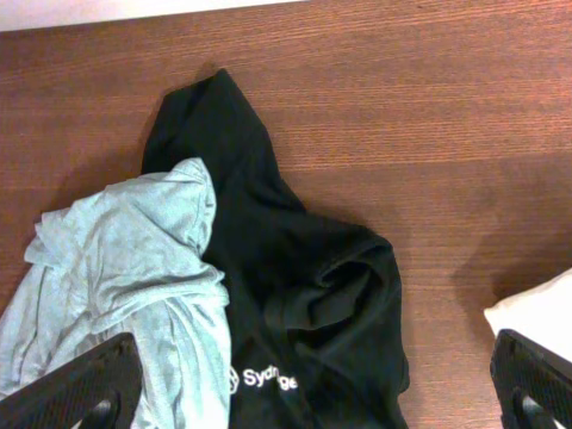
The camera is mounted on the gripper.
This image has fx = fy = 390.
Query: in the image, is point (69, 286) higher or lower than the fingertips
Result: Higher.
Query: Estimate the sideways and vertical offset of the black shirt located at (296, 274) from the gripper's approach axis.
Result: Left 1.8 centimeters, down 10.0 centimeters.
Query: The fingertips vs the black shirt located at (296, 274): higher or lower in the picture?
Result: Lower.
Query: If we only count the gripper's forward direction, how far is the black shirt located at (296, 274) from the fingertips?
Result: 17.6 centimeters.
